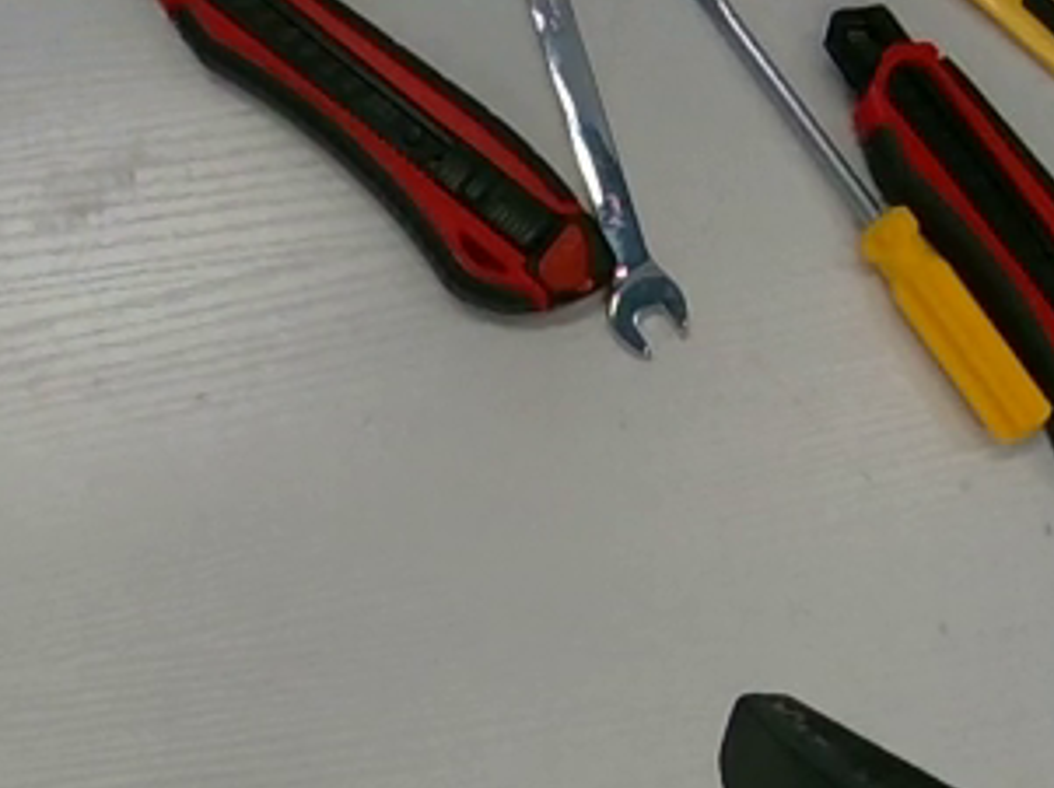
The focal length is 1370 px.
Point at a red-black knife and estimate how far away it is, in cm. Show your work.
Position in the image: (362, 64)
Opposite edges: (322, 142), (408, 50)
Apparent span = √((408 − 322)² + (142 − 50)²) = 126 px
Real span ≈ 3.2 cm
Depth = focal length × real span ÷ apparent span = 1370 × 3.2 ÷ 126 = 34.8 cm
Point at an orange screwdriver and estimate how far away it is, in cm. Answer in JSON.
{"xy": [852, 194], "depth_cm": 36.4}
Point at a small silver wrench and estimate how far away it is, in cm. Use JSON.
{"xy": [572, 106], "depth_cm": 36.5}
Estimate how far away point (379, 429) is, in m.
0.364
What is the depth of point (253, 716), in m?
0.361
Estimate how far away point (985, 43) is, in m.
0.367
